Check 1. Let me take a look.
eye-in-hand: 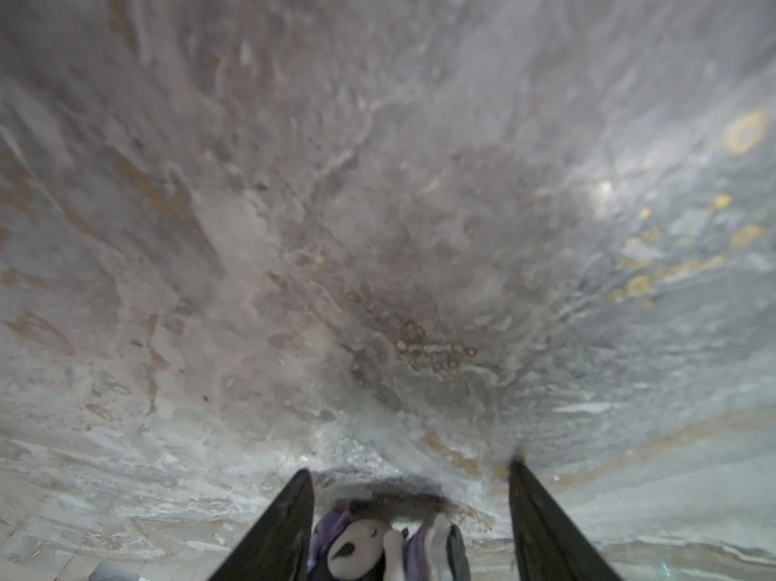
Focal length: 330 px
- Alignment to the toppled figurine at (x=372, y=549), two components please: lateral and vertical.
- 1.3 centimetres to the left, 2.6 centimetres down
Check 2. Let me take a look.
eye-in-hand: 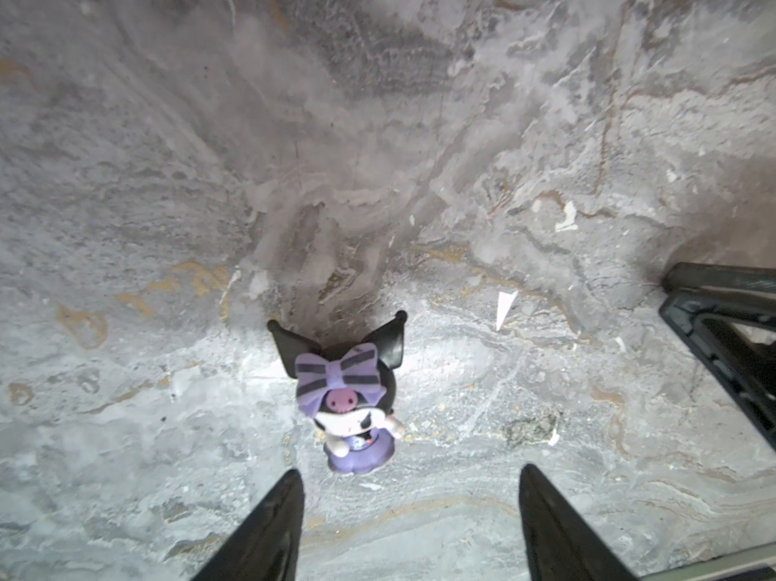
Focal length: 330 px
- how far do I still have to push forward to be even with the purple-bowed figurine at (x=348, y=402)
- 2.4 centimetres
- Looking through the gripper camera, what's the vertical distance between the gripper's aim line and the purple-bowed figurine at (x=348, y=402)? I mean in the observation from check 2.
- 0.6 centimetres up
